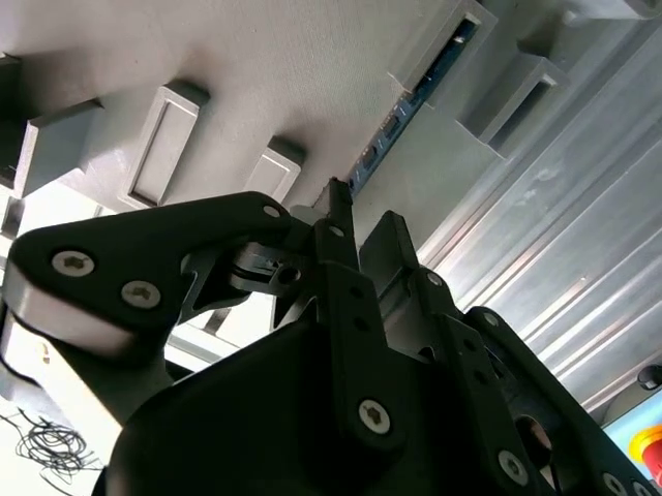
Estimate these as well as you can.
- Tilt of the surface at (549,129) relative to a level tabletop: 0 degrees
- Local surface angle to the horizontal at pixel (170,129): 5 degrees
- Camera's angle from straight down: 31 degrees
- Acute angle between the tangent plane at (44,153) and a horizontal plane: 85 degrees
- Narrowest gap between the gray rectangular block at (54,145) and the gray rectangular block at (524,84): 15 cm
